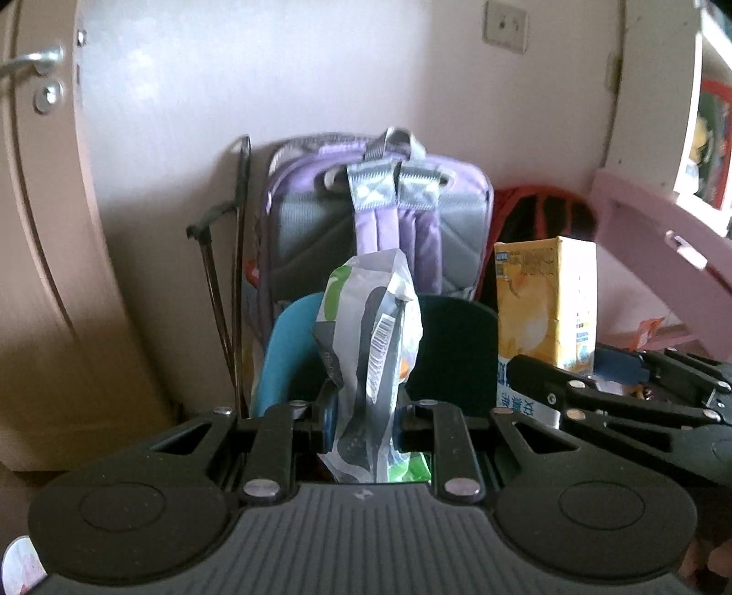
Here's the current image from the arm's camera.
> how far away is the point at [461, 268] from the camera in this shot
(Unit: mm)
453 millimetres.
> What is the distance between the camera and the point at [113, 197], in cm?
48.3 centimetres.
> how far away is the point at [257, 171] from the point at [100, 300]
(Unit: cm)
36.9 centimetres.
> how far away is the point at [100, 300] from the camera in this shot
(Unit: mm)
489 millimetres.
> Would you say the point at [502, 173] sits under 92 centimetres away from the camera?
Yes.
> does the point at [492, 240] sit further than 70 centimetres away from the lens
No.
